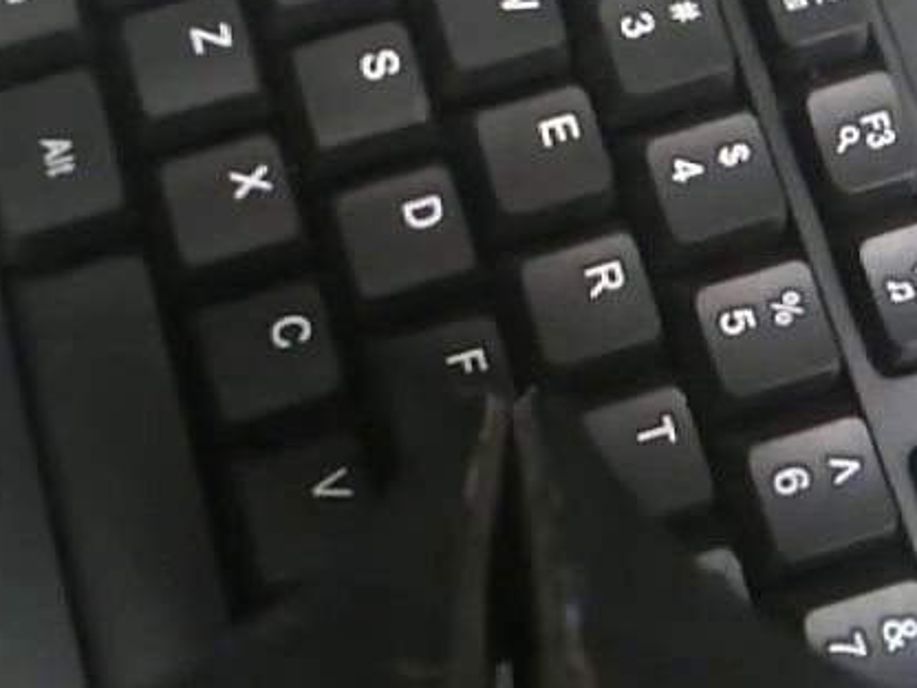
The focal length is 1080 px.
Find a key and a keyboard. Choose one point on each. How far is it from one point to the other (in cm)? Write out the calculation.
Key: at (111, 428), depth: about 12.7 cm
Keyboard: at (278, 71), depth: about 13.5 cm
Offset in the image plane: about 4.6 cm
Depth offset = 13.5 - 12.7 = 0.8 cm
Straight-line distance = sqrt(offset in the image plane^2 + depth offset^2) = sqrt(4.6^2 + 0.8^2) = 4.7 cm
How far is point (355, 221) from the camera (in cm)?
13.1
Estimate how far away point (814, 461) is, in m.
0.126
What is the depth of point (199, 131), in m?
0.134
